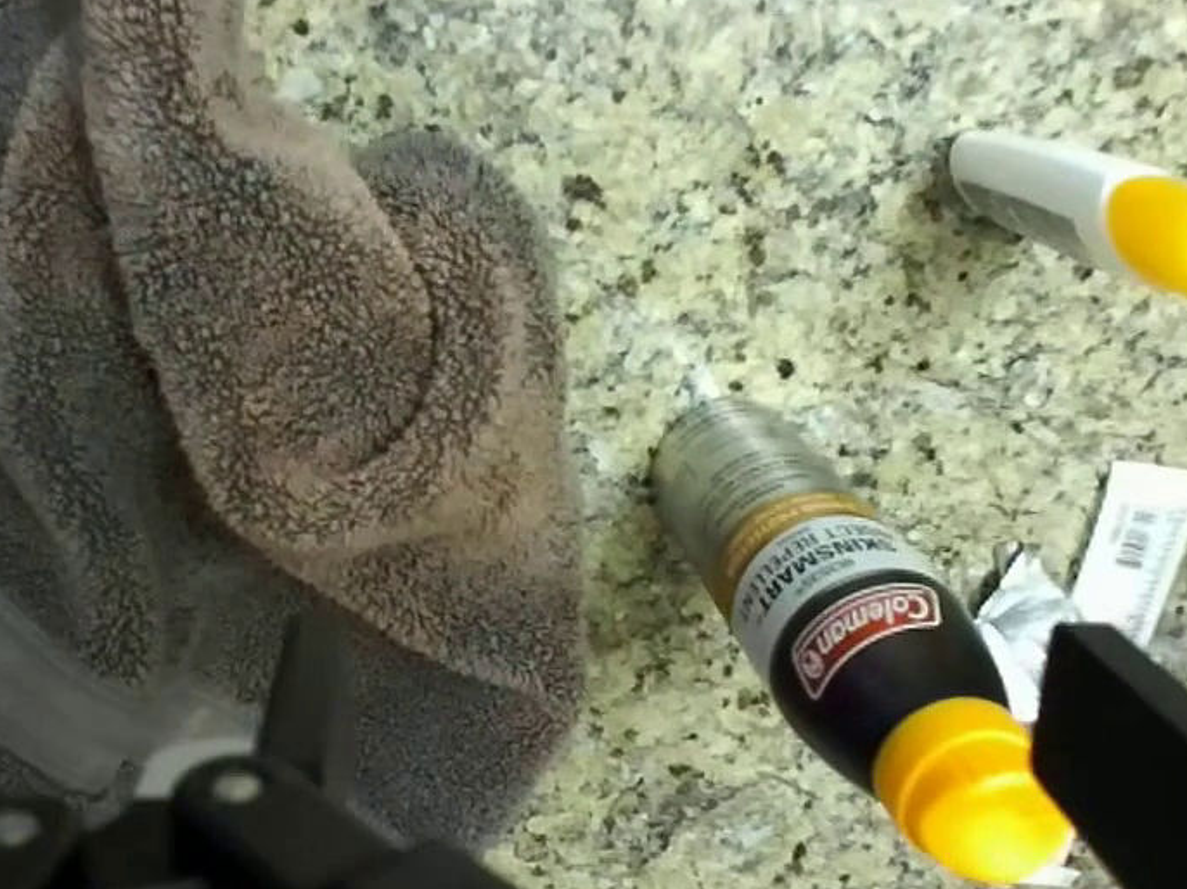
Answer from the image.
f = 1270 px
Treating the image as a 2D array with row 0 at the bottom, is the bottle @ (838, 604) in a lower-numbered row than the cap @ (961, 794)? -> No
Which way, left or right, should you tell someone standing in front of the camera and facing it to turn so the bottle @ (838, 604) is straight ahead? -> Left
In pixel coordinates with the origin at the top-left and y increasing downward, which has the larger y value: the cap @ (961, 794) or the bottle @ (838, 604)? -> The cap
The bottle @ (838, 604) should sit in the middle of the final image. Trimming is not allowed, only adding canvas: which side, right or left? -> Right
